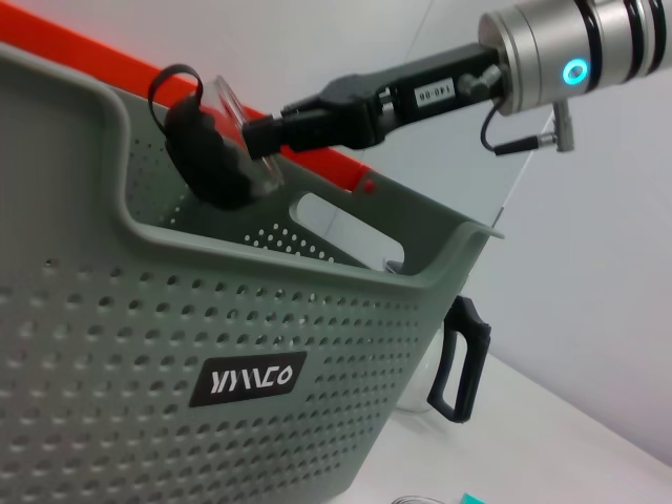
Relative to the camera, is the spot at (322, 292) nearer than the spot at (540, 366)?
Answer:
Yes.
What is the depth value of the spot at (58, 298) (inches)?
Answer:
7.4 inches.
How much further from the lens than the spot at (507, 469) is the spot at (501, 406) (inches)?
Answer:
6.7 inches.
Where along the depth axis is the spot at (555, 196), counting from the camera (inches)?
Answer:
37.0 inches.
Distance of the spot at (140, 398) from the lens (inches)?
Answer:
8.9 inches.
